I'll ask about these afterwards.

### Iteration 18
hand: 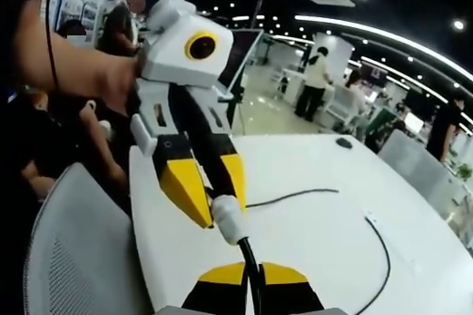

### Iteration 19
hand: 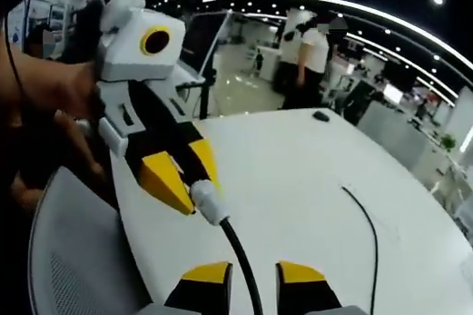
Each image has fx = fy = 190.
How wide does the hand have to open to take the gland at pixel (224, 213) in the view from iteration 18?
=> 20 mm
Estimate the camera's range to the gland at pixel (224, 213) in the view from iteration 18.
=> 121 mm
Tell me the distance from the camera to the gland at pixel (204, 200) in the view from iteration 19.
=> 123 mm
